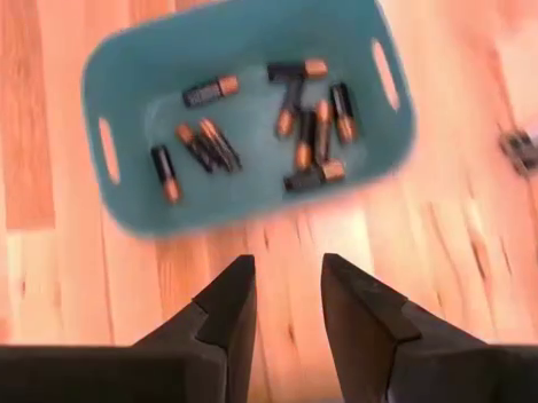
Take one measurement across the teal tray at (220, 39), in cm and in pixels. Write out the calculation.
Physical span ≈ 20.8 cm
Opposite edges: (91, 147), (400, 65)
Span in the image = sqrt((400 - 91)^2 + (147 - 65)^2) = 320 px
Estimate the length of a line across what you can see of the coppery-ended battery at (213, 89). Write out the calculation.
Physical span ≈ 4.7 cm
Opposite edges: (184, 100), (237, 82)
Span in the image = sqrt((237 - 184)^2 + (100 - 82)^2) = 56 px
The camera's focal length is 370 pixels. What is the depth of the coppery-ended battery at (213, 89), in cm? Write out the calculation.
Distance from the camera = focal length * physical span / span in the image = 370 * 4.7 / 56 = 31.1 cm
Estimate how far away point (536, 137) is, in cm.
29.1
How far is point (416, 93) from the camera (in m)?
0.309
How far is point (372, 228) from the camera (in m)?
0.298
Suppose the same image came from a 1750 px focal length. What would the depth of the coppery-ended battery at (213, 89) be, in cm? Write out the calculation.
Distance from the camera = focal length * physical span / span in the image = 1750 * 4.7 / 56 = 146.9 cm
